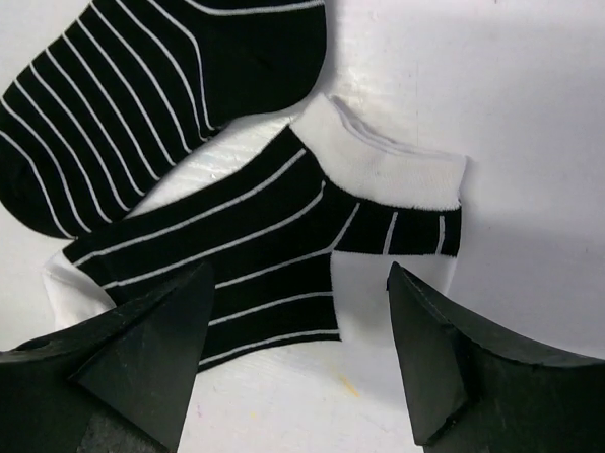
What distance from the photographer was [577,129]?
0.430 ft

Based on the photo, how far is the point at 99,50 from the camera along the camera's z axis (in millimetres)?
170

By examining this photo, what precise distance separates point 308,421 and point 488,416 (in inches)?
5.92

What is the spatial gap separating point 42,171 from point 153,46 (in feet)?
0.277

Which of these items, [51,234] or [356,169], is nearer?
[356,169]

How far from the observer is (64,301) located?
191 mm

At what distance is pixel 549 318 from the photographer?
0.149m

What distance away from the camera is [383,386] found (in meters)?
0.178

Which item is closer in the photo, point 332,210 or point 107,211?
point 332,210

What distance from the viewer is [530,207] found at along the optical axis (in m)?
0.141

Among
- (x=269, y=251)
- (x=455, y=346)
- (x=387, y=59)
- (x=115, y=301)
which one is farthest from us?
(x=115, y=301)

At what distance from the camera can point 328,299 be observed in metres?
0.163

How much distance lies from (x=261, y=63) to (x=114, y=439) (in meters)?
0.126

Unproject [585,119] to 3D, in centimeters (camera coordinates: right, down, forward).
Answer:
(9.5, -3.6, 12.9)

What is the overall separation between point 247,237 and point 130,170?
0.206 feet

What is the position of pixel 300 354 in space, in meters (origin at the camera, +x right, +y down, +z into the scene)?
(-0.001, 0.059, 0.186)

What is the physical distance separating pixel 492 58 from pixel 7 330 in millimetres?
292

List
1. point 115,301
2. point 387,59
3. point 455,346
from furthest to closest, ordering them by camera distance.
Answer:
1. point 115,301
2. point 387,59
3. point 455,346

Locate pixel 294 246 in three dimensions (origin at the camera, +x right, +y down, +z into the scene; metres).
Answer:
(-0.003, 0.008, 0.164)

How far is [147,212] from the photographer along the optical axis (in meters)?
0.181

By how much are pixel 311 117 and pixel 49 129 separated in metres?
0.127

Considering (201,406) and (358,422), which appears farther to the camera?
(201,406)

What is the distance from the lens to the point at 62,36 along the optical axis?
0.174 metres
